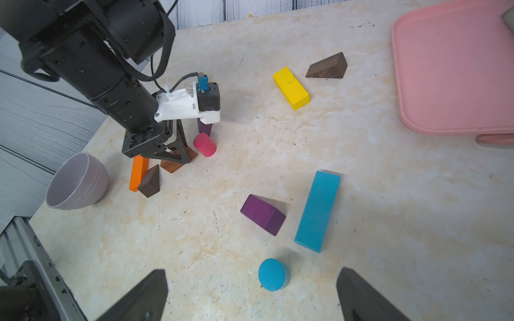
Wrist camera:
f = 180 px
Suppose the image were accidentally flipped horizontally. Would the yellow bar near 291,87 then show up to the left or right of the dark wedge near 150,182?
a: right b: left
b
A tight bounding box around the purple wedge near 262,214 must grow to also include the orange bar near 137,172. Which side edge has to be pushed outward, the right or left one?
a: left b: right
a
Suppose I mirror this picture across its horizontal axis. Would the dark wedge near 150,182 then appear on the right or left?
a: left b: right
a
Coming at the teal bar near 317,211 from the side opposite the gripper: is that from the right or left in the image?
a: right b: left
a
After the blue cylinder near 274,274 and the orange bar near 137,172 trade places, the blue cylinder near 274,274 ends up on which side of where it started in the image, left or right?
a: right b: left
b
If your eyes travel up the frame, which of the blue cylinder near 274,274 or the orange bar near 137,172 is the final one they meet?
a: the orange bar b: the blue cylinder
a
